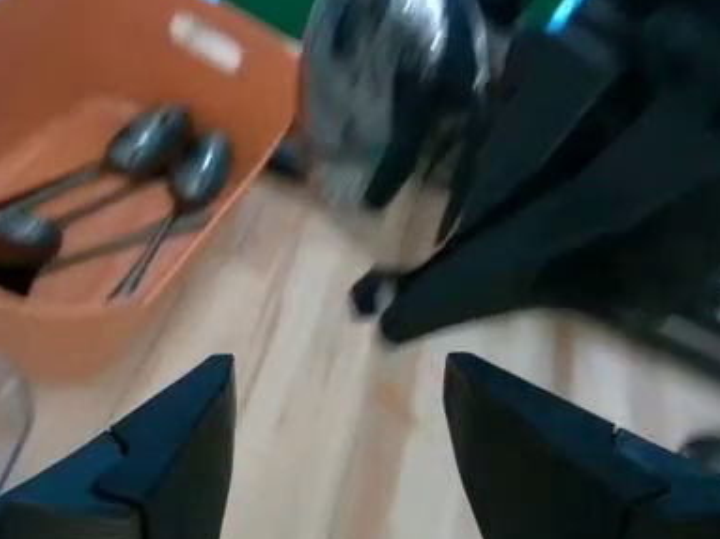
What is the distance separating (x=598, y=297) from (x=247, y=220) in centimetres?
35.1

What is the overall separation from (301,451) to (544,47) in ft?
0.986

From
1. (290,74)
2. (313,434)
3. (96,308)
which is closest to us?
(96,308)

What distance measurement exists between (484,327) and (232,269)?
212mm

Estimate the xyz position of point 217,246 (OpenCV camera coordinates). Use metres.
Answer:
(-0.108, -0.017, 0.448)

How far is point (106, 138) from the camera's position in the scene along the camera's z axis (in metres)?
0.460

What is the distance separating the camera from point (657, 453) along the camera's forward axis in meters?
0.073

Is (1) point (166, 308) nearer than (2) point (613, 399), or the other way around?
(1) point (166, 308)

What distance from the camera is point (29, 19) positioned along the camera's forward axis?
37.7cm

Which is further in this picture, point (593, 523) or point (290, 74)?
point (290, 74)

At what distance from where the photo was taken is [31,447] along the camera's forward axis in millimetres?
318

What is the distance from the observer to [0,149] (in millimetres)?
403

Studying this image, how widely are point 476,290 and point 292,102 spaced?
1.081ft

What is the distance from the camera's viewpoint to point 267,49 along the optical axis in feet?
1.413

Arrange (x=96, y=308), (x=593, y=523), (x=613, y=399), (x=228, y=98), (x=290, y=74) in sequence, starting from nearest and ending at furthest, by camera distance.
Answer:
1. (x=593, y=523)
2. (x=96, y=308)
3. (x=290, y=74)
4. (x=228, y=98)
5. (x=613, y=399)

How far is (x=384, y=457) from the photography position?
0.406 m

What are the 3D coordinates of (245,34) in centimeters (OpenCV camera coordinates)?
(-8.3, -16.9, 43.2)

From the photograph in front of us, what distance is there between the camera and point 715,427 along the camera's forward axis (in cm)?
55.6

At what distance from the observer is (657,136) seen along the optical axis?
135mm

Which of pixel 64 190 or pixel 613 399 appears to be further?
pixel 613 399

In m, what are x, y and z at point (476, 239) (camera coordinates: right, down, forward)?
(0.025, -0.007, 0.139)

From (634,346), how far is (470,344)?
6.93 inches

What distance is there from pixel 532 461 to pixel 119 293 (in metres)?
0.362
